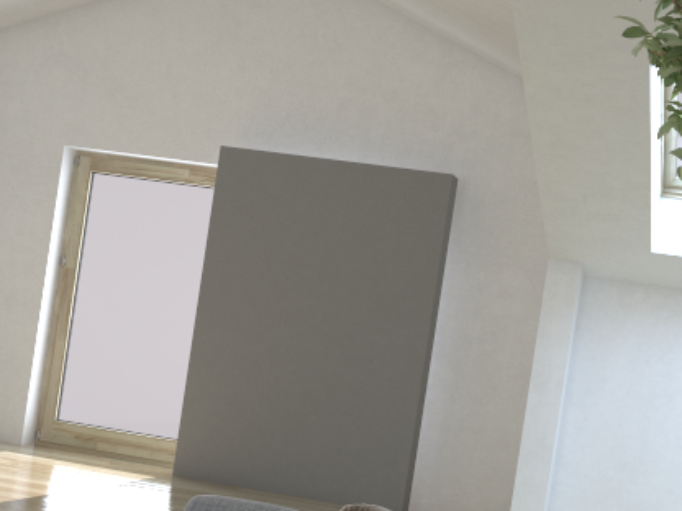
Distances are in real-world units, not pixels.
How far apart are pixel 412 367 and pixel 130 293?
2325 mm

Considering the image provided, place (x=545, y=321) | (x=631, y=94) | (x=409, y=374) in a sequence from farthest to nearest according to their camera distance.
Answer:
(x=409, y=374) → (x=545, y=321) → (x=631, y=94)

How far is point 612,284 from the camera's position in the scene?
341 inches

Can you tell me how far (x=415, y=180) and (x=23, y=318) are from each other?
3066 millimetres

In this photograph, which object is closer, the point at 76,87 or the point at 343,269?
the point at 343,269

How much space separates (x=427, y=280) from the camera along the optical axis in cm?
950

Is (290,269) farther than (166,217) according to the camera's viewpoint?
No

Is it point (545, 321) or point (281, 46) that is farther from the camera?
point (281, 46)

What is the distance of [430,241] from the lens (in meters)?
9.53

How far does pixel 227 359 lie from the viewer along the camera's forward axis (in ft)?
32.2

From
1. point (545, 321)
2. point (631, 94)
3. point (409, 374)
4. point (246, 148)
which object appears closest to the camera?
point (631, 94)

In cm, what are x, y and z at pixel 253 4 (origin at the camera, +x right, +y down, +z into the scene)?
(-59, -172, 1038)

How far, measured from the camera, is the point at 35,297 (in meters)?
10.6

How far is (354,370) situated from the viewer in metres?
9.57

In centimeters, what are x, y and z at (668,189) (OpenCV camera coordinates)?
(186, -38, 823)

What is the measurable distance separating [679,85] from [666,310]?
630 centimetres

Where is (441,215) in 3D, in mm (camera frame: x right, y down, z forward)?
(659, -257, 9529)

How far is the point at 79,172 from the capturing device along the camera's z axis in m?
10.8

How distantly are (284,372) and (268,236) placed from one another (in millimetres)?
914

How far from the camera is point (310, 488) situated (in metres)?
9.56

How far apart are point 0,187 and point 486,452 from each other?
13.1ft

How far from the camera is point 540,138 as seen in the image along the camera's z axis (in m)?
7.45

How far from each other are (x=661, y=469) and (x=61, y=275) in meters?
4.68
